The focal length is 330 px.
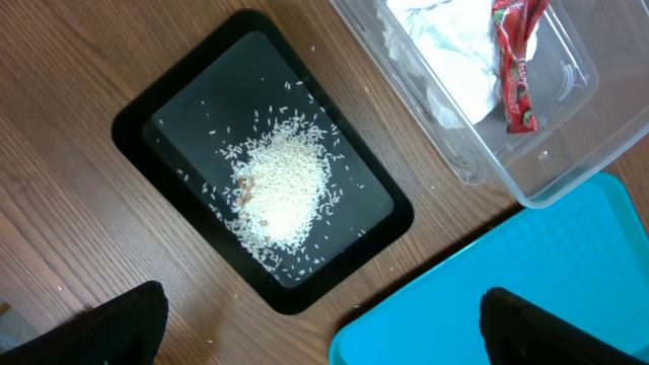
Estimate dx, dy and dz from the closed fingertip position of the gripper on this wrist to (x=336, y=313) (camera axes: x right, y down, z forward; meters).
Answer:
(0.013, 0.127, 0.312)

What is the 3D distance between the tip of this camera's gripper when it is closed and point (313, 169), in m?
0.28

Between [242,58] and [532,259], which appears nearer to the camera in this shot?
[242,58]

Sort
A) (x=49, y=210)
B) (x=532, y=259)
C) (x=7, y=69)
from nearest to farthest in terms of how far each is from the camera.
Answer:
(x=7, y=69) < (x=49, y=210) < (x=532, y=259)

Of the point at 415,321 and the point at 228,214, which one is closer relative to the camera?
the point at 228,214

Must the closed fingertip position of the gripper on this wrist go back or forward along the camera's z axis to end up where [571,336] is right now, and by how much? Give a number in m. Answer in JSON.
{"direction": "back", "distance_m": 0.030}

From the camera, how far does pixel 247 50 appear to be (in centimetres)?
33.7

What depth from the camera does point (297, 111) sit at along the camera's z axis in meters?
0.35

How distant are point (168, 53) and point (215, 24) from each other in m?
0.06

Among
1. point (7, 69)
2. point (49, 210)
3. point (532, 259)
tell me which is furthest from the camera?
point (532, 259)

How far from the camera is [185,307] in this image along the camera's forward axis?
390mm

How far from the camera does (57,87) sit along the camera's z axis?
1.084 ft

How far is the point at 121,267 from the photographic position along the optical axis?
0.37 m

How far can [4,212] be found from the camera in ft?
1.16

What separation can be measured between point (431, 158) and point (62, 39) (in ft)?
1.32

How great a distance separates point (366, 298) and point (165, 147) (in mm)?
291

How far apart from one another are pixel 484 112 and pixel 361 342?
0.31 m

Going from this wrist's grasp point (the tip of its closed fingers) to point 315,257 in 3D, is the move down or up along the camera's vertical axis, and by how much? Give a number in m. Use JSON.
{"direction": "down", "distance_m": 0.052}

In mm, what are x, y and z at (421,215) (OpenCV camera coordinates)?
(112, 37, 390)

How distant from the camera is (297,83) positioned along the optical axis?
1.140 feet

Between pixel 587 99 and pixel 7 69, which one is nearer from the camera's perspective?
pixel 7 69

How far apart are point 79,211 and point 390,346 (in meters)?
0.40

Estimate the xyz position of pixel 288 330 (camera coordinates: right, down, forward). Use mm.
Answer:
(-48, 181, 407)

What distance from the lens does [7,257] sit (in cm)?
36.3

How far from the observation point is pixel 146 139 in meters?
0.35

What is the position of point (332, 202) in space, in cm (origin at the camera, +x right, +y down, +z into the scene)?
(0.6, 2.1, 37.7)

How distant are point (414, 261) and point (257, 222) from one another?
194mm
